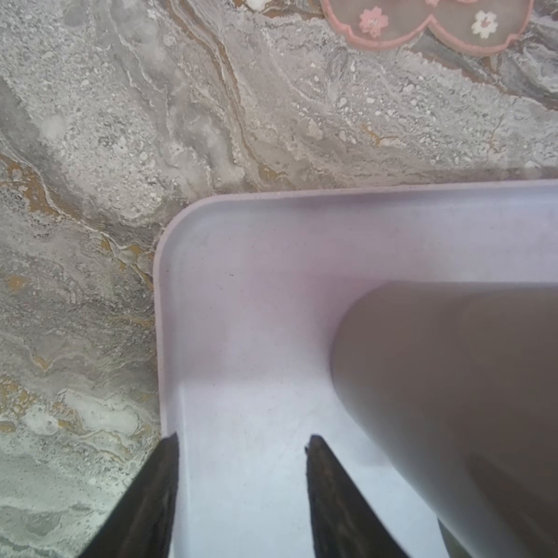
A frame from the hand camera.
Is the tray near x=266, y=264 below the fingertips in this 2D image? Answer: No.
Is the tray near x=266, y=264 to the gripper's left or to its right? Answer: right
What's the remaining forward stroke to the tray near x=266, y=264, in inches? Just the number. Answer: 3.4
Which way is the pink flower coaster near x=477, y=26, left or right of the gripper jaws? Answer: right
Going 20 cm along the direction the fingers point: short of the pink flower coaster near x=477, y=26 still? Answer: No.
